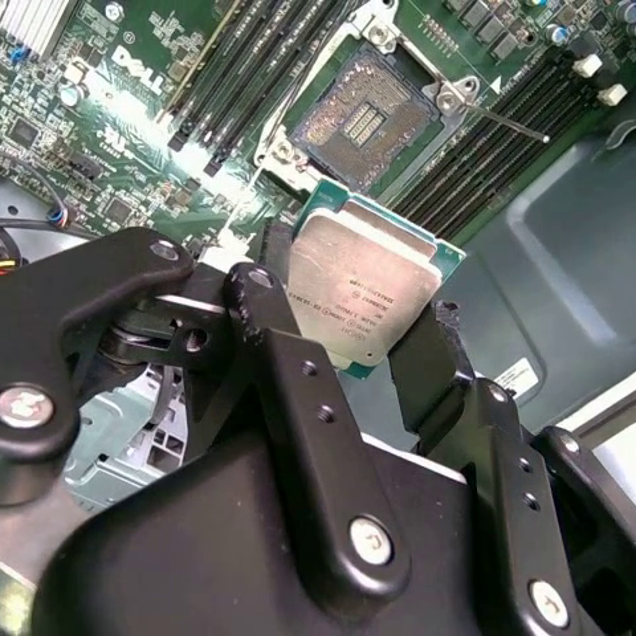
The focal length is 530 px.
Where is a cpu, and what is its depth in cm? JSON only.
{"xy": [365, 293], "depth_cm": 14.7}
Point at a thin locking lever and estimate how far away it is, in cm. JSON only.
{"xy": [505, 122], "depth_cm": 26.3}
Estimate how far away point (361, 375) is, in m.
0.165
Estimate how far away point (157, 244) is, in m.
0.105
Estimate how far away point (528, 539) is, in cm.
7.7
